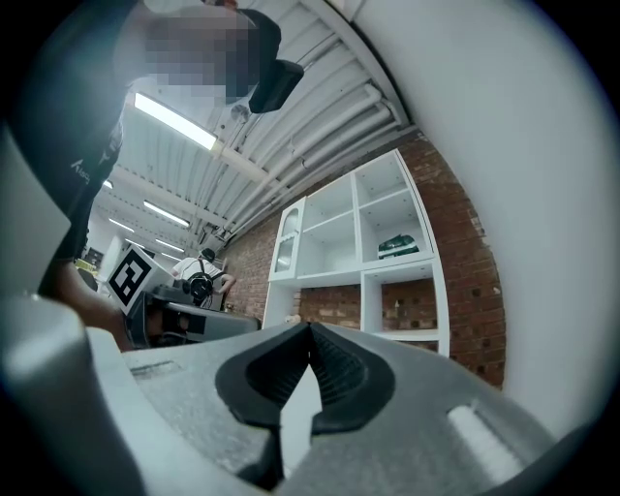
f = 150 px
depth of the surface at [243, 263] 257 cm
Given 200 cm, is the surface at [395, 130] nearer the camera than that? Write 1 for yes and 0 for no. 1
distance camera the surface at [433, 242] 44 cm
